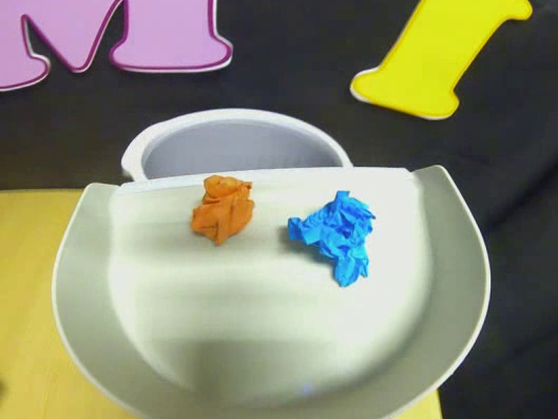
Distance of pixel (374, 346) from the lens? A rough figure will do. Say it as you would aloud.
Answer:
one hundred thirty-eight millimetres
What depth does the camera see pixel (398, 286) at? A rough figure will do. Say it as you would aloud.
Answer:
one hundred fifty-six millimetres
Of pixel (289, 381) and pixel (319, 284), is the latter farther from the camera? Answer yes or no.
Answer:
yes
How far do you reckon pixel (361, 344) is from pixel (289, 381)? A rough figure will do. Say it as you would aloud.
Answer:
forty-one millimetres
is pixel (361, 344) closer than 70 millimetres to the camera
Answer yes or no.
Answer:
no
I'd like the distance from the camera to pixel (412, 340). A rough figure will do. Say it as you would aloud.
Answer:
one hundred thirty-four millimetres
